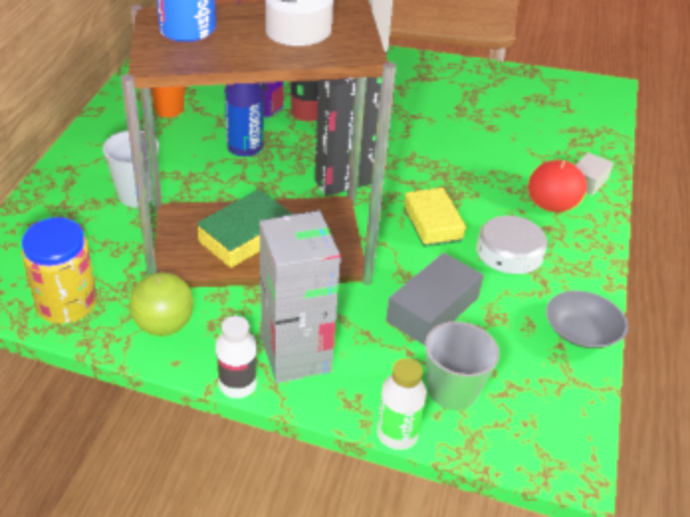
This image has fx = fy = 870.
Camera distance of the sponge at (238,226)? No need to be exact.
Answer:
roughly 117 centimeters
distance camera the box at (298,296)
No need to be exact.
Answer:
roughly 95 centimeters
Need to know the nearer one: the block at (433,298) or the bottle at (244,117).
Answer:
the block
I'm wondering how far the box at (298,296) is from the bottle at (244,117). No need to be exact.
Answer:
roughly 46 centimeters
What is the distance between the camera and the surface at (413,248)? No need to be exact.
Answer:
roughly 124 centimeters
Find the distance between the surface at (258,94) and the camera. No need to be exact.
Answer:
roughly 130 centimeters
How far back from the lens is the surface at (363,480)? No need to be exact.
Answer:
roughly 183 centimeters
Of the surface at (292,102) and the surface at (649,169), which has the smaller depth?
Answer:
the surface at (292,102)
